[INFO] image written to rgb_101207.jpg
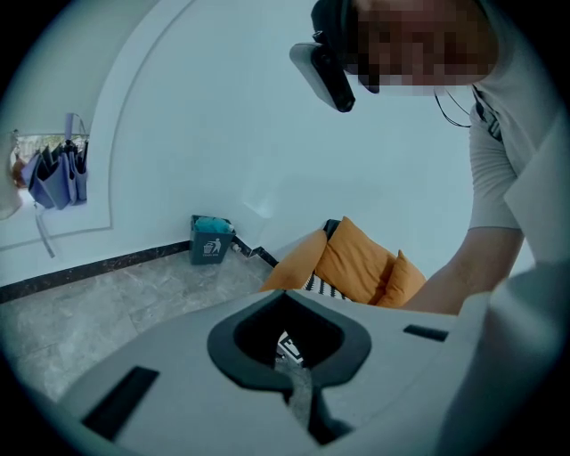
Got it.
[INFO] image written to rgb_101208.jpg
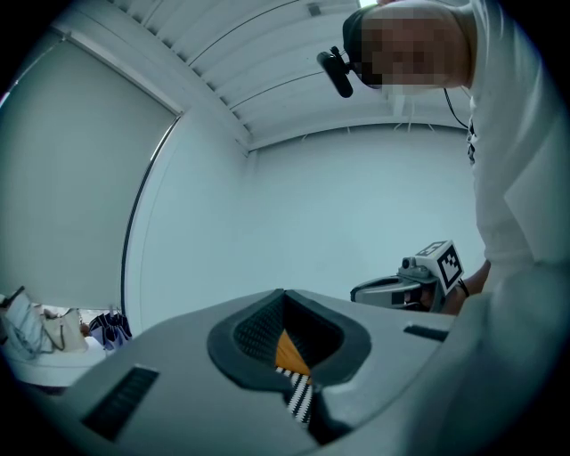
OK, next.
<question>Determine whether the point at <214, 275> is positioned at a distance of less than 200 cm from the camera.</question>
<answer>Yes.</answer>
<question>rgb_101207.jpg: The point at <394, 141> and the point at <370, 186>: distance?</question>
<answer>Estimated: 38.9 cm.</answer>
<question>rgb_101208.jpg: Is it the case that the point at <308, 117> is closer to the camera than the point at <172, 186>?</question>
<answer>No.</answer>
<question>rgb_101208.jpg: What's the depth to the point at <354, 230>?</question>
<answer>124.6 cm, roughly.</answer>
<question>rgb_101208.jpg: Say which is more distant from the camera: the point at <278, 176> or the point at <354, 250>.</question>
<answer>The point at <278, 176>, by depth.</answer>
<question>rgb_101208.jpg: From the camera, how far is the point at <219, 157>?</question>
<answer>I'd say 153.2 cm.</answer>
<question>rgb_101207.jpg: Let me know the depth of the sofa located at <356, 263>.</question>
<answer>Roughly 66.5 cm from the viewpoint.</answer>
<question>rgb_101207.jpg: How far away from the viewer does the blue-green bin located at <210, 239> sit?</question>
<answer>Estimated at 78.2 cm.</answer>
